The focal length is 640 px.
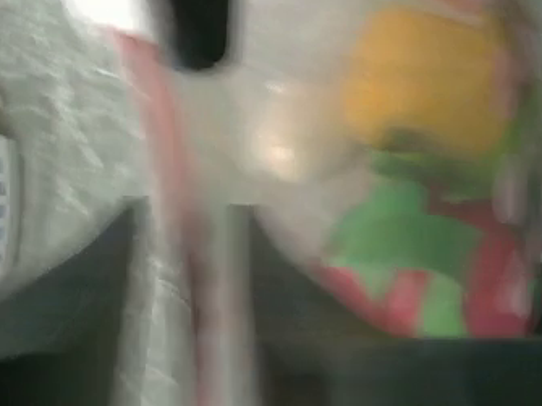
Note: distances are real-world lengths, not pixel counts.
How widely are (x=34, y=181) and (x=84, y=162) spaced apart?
6.7cm

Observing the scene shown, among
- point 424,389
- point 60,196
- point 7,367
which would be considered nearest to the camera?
point 424,389

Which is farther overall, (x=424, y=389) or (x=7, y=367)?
(x=7, y=367)

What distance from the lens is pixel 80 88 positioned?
564 millimetres

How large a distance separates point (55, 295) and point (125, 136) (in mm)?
474

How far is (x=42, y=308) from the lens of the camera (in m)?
0.084

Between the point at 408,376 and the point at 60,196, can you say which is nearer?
the point at 408,376

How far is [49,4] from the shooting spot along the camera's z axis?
571 millimetres

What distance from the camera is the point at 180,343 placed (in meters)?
0.544

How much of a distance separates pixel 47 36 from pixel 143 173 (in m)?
0.169

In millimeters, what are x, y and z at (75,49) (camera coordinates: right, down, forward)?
(-181, -142, 562)

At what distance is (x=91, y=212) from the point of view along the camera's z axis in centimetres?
57.2

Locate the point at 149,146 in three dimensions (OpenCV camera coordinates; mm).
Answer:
(-105, -49, 537)

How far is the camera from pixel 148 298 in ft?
1.818

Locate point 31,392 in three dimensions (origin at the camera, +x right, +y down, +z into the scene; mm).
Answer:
(-23, 18, 62)

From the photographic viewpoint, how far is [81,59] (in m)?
0.560

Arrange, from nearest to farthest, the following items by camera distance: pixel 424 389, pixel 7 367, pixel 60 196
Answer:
pixel 424 389 < pixel 7 367 < pixel 60 196

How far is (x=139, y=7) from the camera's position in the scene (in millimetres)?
121

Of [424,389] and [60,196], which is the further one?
[60,196]

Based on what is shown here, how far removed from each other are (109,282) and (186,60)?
1.95 inches

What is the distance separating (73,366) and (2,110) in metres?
0.593

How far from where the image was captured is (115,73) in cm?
54.6

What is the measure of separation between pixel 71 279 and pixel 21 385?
38 millimetres
